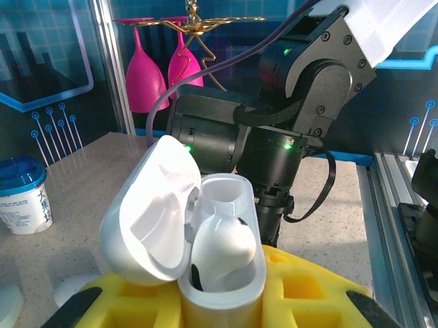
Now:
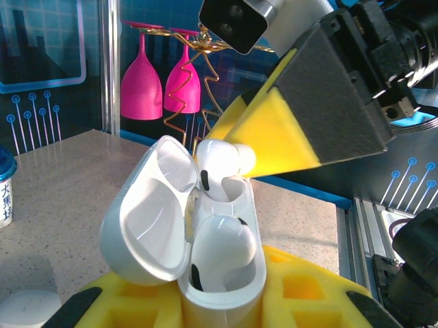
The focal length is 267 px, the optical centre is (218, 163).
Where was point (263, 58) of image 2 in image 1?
[258, 29]
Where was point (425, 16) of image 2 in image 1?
out of view
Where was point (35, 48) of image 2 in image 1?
[42, 65]
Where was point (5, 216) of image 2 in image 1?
[46, 219]
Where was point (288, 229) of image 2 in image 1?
[309, 193]
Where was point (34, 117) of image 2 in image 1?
[55, 129]
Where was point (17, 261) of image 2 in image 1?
[63, 255]
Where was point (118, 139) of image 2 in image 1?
[135, 137]
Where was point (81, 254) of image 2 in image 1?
hidden
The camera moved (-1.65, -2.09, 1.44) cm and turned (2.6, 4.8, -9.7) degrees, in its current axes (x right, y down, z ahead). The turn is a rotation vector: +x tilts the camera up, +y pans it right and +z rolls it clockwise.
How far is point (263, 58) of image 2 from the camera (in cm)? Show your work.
Same point in image 1: (258, 29)
Lens distortion: small
Without the rotation = (258, 29) rotated by (-2.6, -4.8, 9.7) degrees = (255, 52)
Disparity in x = 255 - 263 = -8 px, too small to triangulate
Depth by eye: about 62.2 cm
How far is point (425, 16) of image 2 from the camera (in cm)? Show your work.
Same point in image 1: out of view, so can't triangulate
Depth by eye: about 16.6 cm
